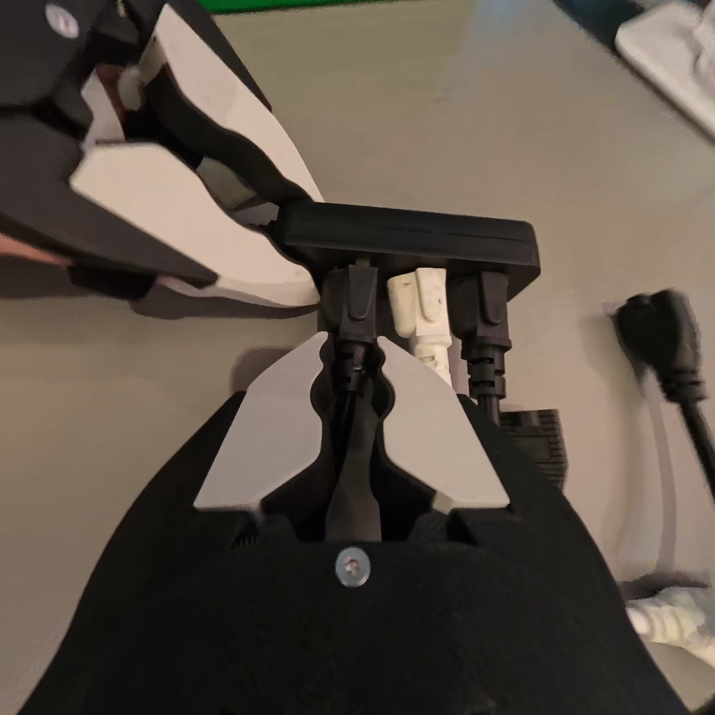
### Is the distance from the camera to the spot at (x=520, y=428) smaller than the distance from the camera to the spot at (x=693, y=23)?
Yes.

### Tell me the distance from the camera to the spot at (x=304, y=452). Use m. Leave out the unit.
0.075

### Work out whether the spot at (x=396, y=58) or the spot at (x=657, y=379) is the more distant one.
spot at (x=396, y=58)

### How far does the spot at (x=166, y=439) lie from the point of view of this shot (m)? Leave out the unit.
0.134

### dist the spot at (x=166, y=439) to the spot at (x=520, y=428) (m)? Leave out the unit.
0.155

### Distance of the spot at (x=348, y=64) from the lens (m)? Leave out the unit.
0.227

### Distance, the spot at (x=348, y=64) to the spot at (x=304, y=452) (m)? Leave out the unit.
0.289

